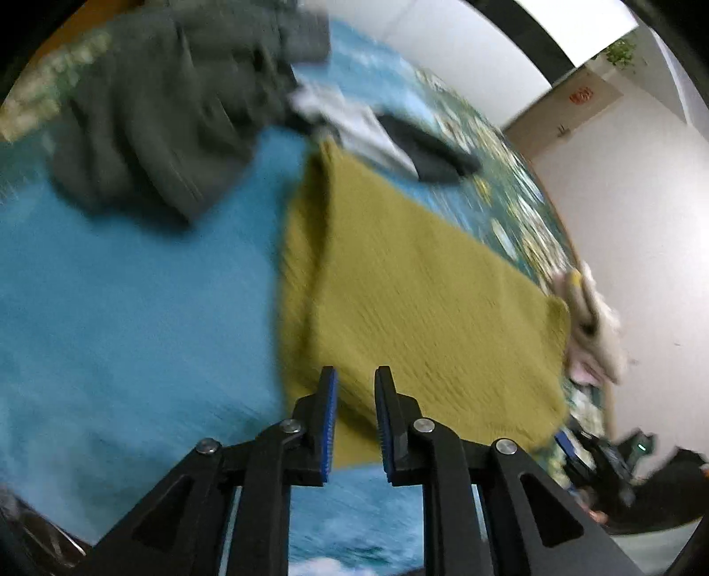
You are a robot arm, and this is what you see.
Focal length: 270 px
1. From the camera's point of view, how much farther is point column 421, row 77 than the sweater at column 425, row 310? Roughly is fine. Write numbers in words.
sixty-seven centimetres
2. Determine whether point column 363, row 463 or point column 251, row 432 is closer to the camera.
point column 251, row 432
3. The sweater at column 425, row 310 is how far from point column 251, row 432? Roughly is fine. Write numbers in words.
fifteen centimetres
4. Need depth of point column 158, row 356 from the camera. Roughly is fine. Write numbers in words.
thirteen centimetres
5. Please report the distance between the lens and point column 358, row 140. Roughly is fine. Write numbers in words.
thirty centimetres
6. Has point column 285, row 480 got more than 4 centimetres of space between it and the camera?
yep
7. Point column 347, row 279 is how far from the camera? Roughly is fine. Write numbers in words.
eighteen centimetres
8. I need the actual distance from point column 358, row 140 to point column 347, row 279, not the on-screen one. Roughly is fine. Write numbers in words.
twenty-two centimetres
